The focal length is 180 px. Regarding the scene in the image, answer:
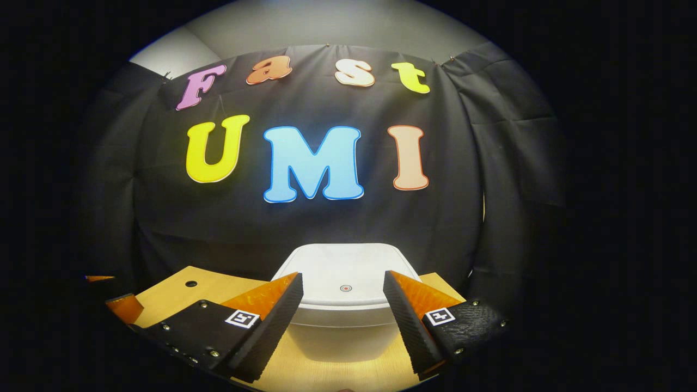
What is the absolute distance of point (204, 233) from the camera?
50.6cm

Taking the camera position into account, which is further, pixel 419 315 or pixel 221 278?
pixel 221 278

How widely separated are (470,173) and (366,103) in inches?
23.32

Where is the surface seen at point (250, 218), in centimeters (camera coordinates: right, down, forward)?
(-33.5, 7.1, 54.1)

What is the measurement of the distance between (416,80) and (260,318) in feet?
3.341

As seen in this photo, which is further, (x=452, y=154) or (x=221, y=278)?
(x=452, y=154)

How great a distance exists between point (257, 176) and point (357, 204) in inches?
14.44

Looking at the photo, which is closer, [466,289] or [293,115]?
[293,115]

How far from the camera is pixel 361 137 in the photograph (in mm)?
588

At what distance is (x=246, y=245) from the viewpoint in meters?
0.545

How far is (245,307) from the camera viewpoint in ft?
0.240

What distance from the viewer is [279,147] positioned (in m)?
0.537

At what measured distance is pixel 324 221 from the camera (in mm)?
586

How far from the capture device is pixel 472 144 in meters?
0.636

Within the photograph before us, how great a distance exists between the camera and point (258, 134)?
52.2cm

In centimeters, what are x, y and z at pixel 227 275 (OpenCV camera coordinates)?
(-49.2, 35.4, 52.9)

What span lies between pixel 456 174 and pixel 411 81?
56.0 centimetres

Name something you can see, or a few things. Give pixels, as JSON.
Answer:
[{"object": "bin lid", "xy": [348, 261]}]
